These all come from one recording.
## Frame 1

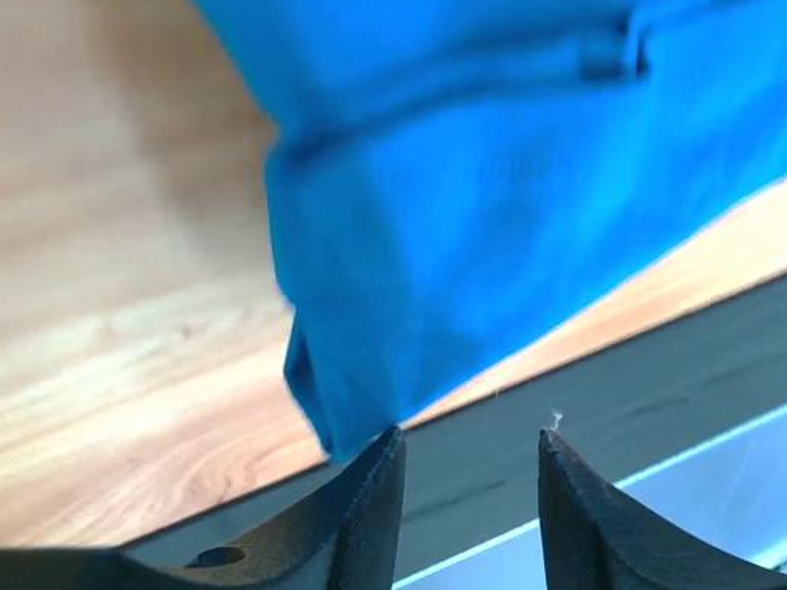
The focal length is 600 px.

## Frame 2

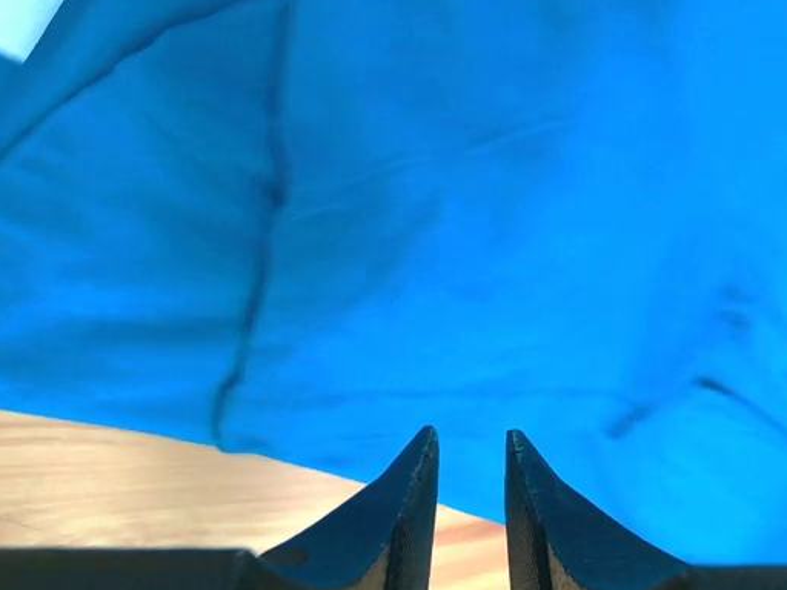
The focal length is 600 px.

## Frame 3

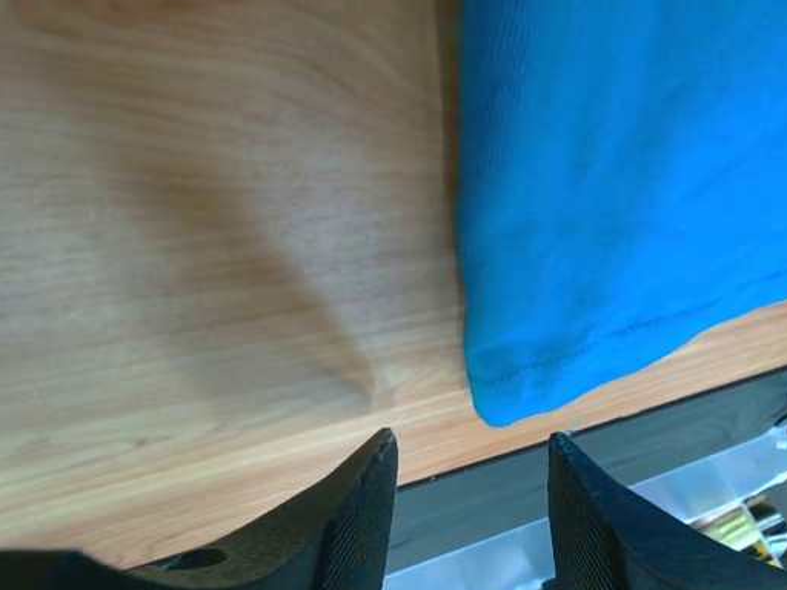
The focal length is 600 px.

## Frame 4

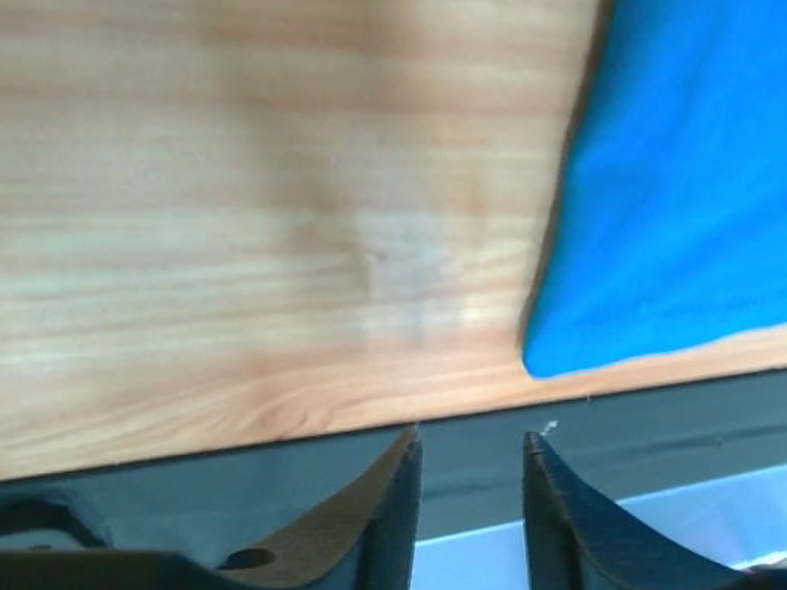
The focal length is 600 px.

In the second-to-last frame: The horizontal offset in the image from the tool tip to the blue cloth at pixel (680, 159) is 4 centimetres to the right.
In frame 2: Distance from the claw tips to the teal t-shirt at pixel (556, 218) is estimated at 9 centimetres.
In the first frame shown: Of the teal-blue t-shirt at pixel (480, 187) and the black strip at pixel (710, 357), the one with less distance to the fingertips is the teal-blue t-shirt.
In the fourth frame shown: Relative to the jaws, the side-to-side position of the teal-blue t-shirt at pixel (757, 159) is 6 centimetres to the right.
